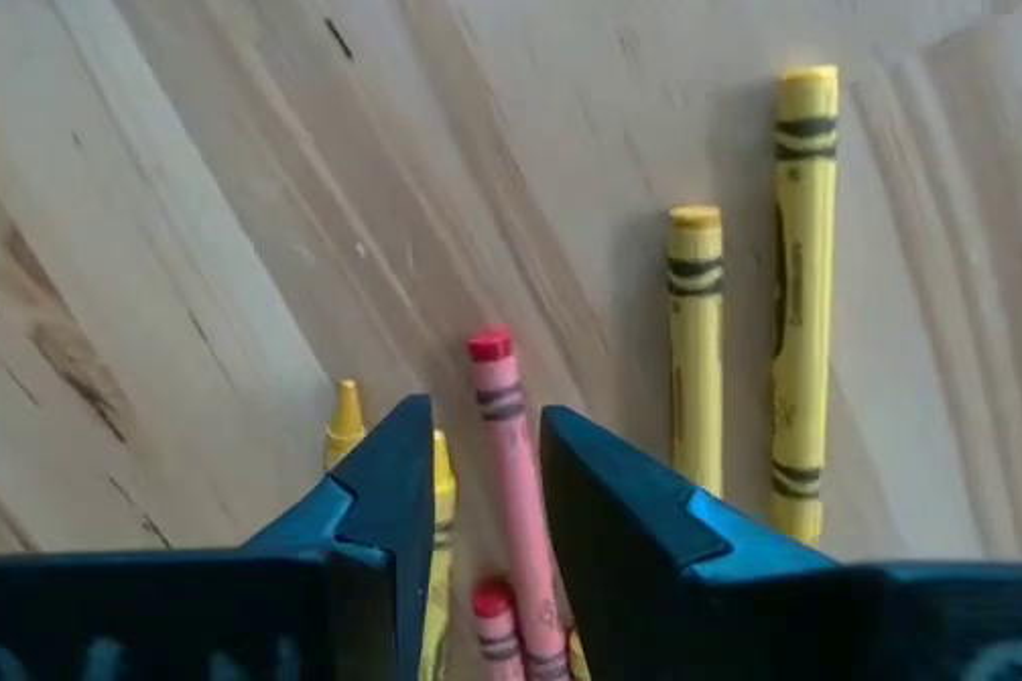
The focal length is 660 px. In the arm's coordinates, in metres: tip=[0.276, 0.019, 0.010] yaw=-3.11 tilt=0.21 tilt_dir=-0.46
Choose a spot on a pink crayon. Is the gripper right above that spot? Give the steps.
Pink crayon: at (498, 387)
Going straight down, the gripper lands at: (512, 388)
Gap right in the image ≈ -0.003 m
Gap up in the image ≈ 0.000 m
Image right, in the arm's axes = (cos(yaw), sin(yaw)) = (cos(-3.11), sin(-3.11)) = (-1.000, -0.032)
Image up, in the arm's axes = (-sin(yaw), cos(yaw)) = (0.032, -1.000)
Move = gap right × image right + gap up × image up = -0.003 × (-1.000, -0.032) + 0.000 × (0.032, -1.000) = (0.003, 0.000) m
Goal = tip + move = (0.276, 0.019) + (0.003, 0.000) = (0.279, 0.019) m
Distance to move = √(0.003² + 0.000²) = 0.003 m
Lined up (within 0.02 m)? 0.003 < 0.02, so yes
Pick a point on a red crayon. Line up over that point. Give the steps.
Red crayon: at (494, 608)
Going straight down, the gripper lands at: (512, 388)
Gap right in the image ≈ -0.003 m
Gap up in the image ≈ -0.052 m
Image right, in the arm's axes = (cos(yaw), sin(yaw)) = (cos(-3.11), sin(-3.11)) = (-1.000, -0.032)
Image up, in the arm's axes = (-sin(yaw), cos(yaw)) = (0.032, -1.000)
Move = gap right × image right + gap up × image up = -0.003 × (-1.000, -0.032) + (-0.052) × (0.032, -1.000) = (0.001, 0.052) m
Goal = tip + move = (0.276, 0.019) + (0.001, 0.052) = (0.277, 0.071) m
Distance to move = √(0.001² + 0.052²) = 0.052 m
Lined up already (within 0.02 m)? 0.052 ≥ 0.02, so no
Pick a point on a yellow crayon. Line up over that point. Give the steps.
Yellow crayon: at (809, 84)
Going straight down, the gripper lands at: (512, 388)
Gap right in the image ≈ 0.045 m
Gap up in the image ≈ 0.056 m
Image right, in the arm's axes = (cos(yaw), sin(yaw)) = (cos(-3.11), sin(-3.11)) = (-1.000, -0.032)
Image up, in the arm's axes = (-sin(yaw), cos(yaw)) = (0.032, -1.000)
Move = gap right × image right + gap up × image up = 0.045 × (-1.000, -0.032) + 0.056 × (0.032, -1.000) = (-0.043, -0.057) m
Goal = tip + move = (0.276, 0.019) + (-0.043, -0.057) = (0.233, -0.038) m
Distance to move = √((-0.043)² + (-0.057)²) = 0.071 m
Lined up already (within 0.02 m)? 0.071 ≥ 0.02, so no
